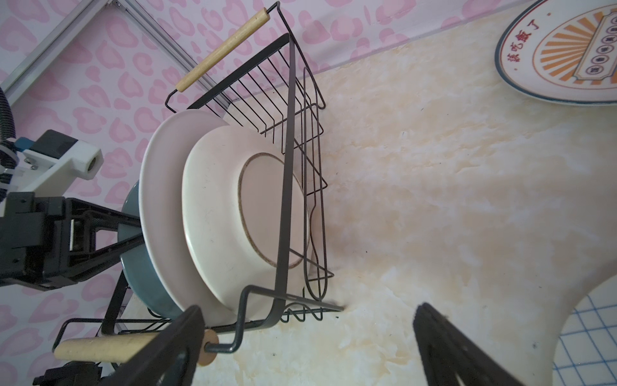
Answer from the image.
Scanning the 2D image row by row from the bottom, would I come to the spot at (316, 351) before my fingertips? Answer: yes
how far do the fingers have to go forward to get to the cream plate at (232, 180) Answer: 133 mm
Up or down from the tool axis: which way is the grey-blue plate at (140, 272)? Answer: down
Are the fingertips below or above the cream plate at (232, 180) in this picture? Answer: below
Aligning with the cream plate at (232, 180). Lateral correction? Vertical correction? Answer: left by 70 mm; up by 4 mm
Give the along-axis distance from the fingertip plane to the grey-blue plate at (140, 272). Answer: 113 mm
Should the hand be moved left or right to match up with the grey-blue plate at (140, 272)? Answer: left
